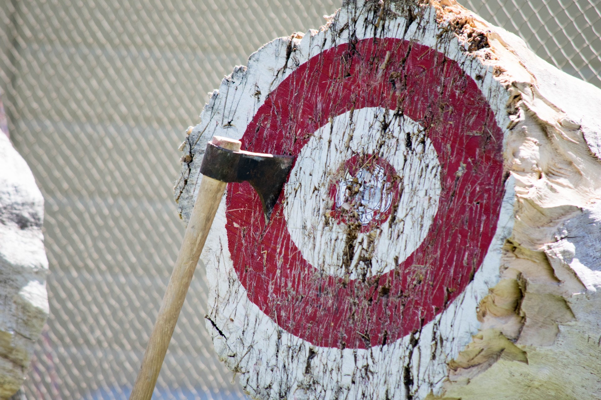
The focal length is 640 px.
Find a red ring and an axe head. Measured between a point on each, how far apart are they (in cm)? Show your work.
Red ring: at (452, 221), depth ≈ 113.1 cm
Axe head: at (248, 170), depth ≈ 124.3 cm
Difference across the image ≈ 37.9 cm
Depth difference = 124.3 - 113.1 = 11.2 cm
Distance = √(difference across the image² + depth difference²) = √(37.9² + 11.2²) = 39.5 cm
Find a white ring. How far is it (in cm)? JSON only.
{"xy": [329, 170], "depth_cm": 127.6}
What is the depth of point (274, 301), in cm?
132.8
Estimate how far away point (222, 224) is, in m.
1.40
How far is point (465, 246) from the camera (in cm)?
110.9
